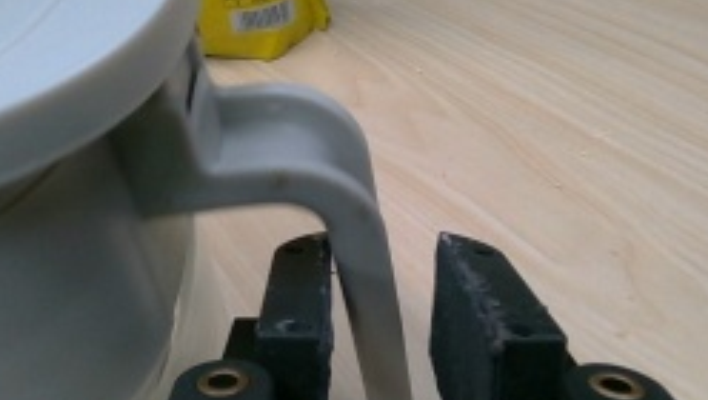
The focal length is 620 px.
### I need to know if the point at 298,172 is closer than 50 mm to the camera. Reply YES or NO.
NO.

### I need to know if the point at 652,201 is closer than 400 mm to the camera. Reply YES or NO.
YES.

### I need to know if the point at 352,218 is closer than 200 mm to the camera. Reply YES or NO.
YES.

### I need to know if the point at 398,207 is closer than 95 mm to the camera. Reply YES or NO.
NO.

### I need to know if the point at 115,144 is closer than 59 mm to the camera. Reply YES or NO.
NO.

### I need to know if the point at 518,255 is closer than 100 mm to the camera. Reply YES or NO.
NO.

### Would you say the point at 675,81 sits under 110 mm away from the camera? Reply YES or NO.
NO.

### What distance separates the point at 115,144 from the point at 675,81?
The distance of the point at 115,144 from the point at 675,81 is about 244 mm.

